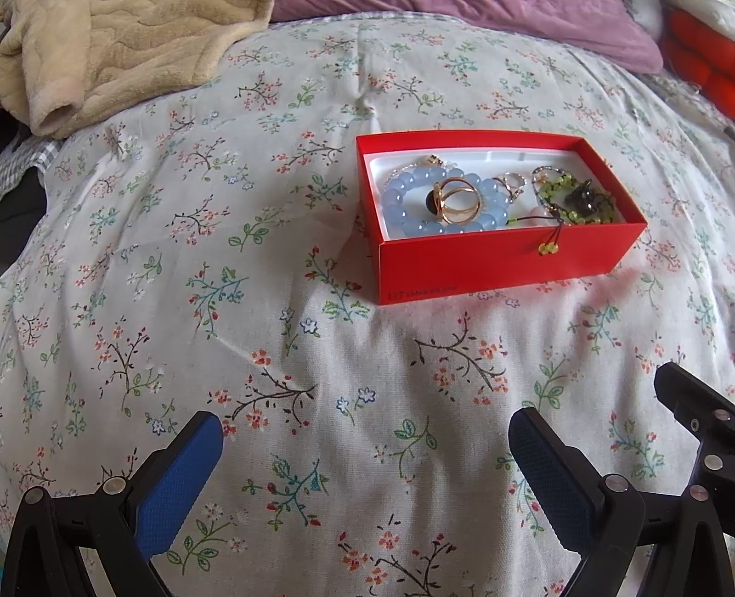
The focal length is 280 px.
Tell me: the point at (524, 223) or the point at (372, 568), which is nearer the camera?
The point at (372, 568)
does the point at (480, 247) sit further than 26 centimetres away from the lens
No
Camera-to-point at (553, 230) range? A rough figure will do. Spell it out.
Fifteen centimetres
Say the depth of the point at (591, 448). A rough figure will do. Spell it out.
Fifteen centimetres
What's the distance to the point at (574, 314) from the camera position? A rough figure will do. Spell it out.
Nineteen centimetres
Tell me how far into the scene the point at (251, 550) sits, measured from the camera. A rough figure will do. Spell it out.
Thirteen centimetres
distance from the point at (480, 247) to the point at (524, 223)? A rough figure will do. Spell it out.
Four centimetres
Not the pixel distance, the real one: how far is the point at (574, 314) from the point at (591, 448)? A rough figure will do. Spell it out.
Nine centimetres
